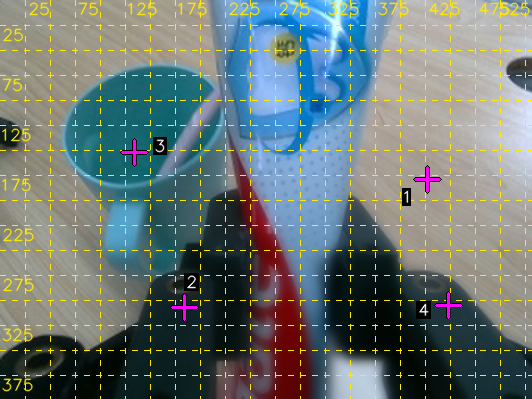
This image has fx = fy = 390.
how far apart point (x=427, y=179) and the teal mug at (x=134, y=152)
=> 21 centimeters
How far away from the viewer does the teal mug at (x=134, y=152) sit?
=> 26 centimeters
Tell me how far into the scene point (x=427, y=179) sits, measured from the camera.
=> 30 centimeters
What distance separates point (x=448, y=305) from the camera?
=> 7 centimeters
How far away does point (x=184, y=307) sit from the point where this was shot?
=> 6 centimeters
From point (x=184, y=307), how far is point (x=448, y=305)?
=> 4 centimeters
